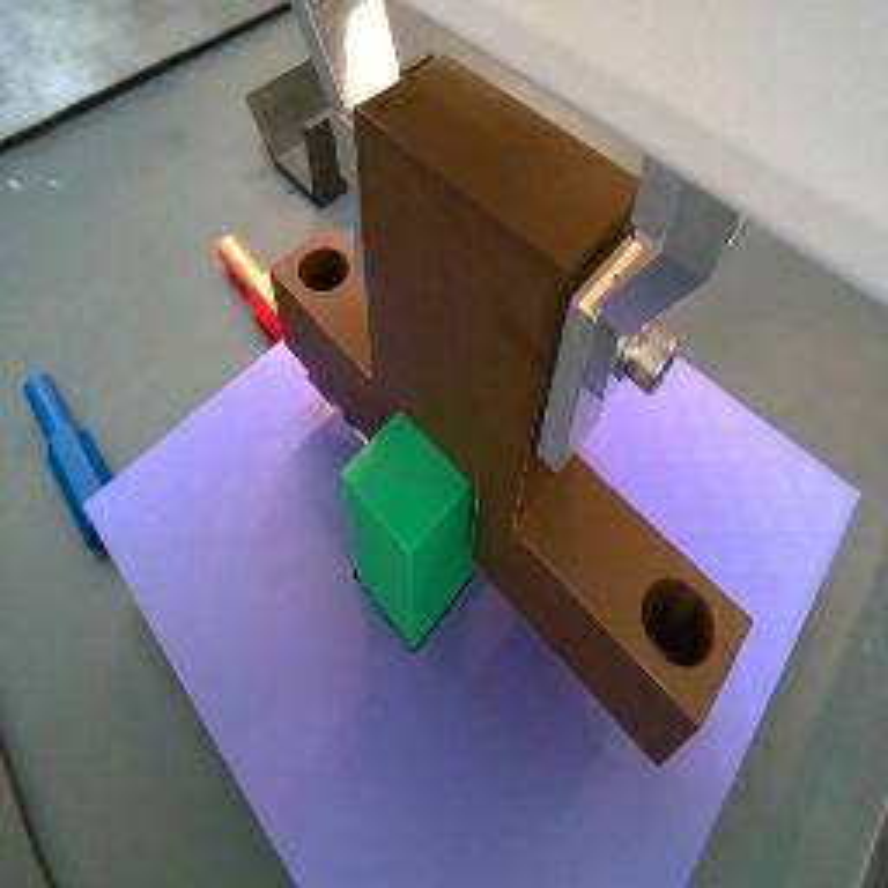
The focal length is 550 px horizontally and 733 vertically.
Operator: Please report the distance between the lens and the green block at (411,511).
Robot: Roughly 15.7 centimetres from the viewpoint.
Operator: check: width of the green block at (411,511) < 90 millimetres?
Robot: Yes
